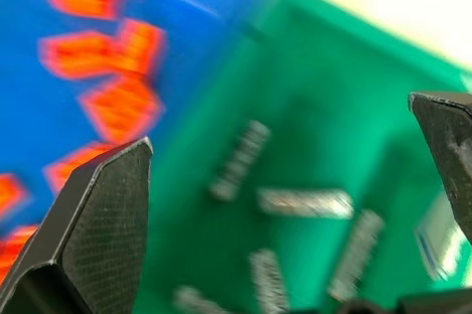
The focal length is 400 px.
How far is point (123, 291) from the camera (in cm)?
7.7
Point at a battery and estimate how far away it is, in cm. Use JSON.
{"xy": [311, 203], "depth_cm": 20.4}
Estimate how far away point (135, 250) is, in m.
0.086
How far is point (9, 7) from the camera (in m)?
0.232
